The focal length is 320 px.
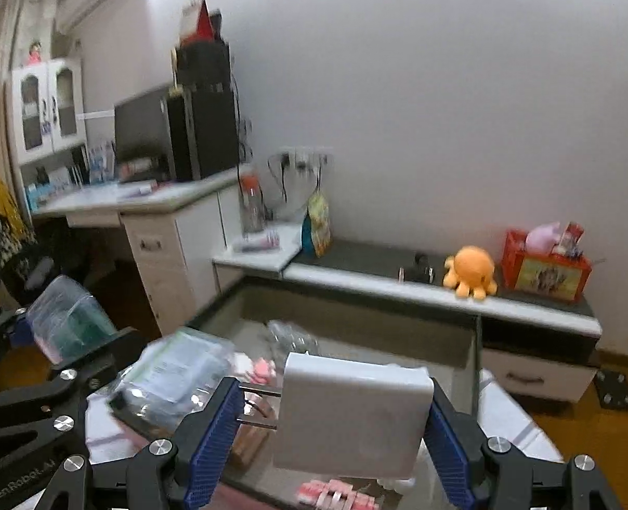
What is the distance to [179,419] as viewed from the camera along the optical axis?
19.0 cm

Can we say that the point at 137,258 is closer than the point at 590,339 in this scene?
No

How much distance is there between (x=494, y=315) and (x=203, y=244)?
40.83 inches

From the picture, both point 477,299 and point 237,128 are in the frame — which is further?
point 237,128

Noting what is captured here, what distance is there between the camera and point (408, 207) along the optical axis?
1.236 m

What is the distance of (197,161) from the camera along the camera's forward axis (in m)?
1.125

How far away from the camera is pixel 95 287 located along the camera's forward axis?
1.965 metres

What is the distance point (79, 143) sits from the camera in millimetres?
1766

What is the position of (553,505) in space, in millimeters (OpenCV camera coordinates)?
(62, 60, 45)

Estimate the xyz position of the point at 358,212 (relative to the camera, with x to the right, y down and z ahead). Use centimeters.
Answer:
(18.5, -18.0, 132.4)

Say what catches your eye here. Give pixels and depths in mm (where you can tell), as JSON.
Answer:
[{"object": "orange plush", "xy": [471, 271], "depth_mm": 939}, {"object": "red crate", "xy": [544, 266], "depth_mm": 901}, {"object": "clear packet", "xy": [172, 378]}, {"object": "white rectangular block", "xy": [352, 419], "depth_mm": 89}, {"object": "desk", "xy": [146, 200], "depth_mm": 1005}]

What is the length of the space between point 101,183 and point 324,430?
7.343 feet

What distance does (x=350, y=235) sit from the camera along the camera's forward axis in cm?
138.0

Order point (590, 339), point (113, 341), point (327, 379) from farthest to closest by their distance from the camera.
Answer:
point (590, 339), point (113, 341), point (327, 379)

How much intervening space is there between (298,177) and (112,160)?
4.317ft

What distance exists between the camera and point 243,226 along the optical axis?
4.547ft

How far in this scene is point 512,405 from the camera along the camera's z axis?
240mm

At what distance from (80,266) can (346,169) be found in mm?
1531
